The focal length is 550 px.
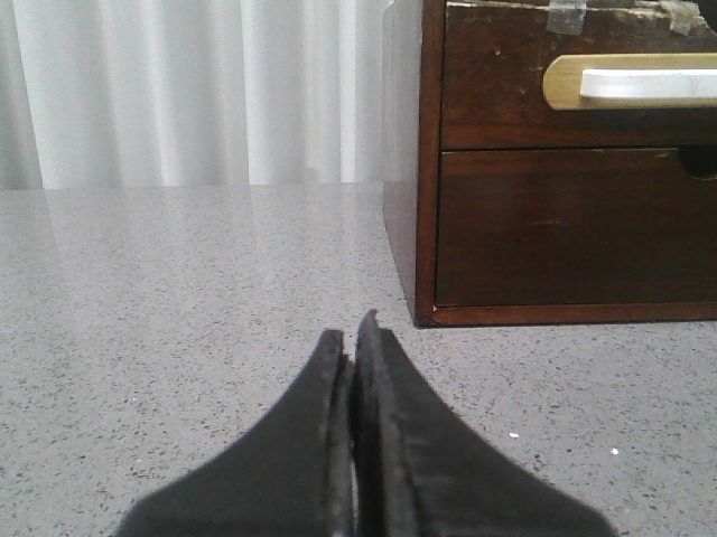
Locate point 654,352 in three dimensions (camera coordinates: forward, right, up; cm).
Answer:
(32.2, 17.1, -6.4)

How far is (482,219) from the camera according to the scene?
33.0cm

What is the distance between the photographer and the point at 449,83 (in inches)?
12.00

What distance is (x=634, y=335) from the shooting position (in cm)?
34.2

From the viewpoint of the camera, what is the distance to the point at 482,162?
319mm

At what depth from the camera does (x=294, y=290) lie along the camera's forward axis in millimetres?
416

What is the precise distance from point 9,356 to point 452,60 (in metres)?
0.312

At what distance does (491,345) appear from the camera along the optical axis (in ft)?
1.092

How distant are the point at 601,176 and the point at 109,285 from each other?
0.362m

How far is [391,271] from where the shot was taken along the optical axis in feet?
1.473

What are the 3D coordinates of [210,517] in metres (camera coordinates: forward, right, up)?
(0.050, -0.014, -0.025)

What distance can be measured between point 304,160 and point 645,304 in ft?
1.652

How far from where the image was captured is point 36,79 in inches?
27.27

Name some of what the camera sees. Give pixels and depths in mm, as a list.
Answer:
- drawer [515,101]: 308 mm

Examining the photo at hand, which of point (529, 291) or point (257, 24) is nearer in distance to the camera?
point (529, 291)

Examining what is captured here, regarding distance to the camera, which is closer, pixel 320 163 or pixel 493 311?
pixel 493 311

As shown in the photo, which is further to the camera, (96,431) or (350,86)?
(350,86)

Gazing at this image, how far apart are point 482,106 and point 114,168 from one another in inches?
23.17
